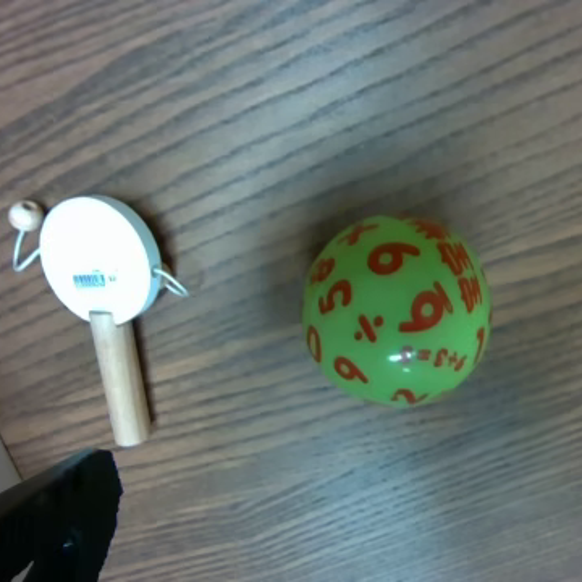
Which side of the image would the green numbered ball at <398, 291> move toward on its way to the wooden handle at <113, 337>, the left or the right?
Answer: left
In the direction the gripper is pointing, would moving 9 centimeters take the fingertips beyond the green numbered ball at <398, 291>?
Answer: yes
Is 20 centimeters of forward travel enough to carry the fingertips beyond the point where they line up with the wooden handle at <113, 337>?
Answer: yes
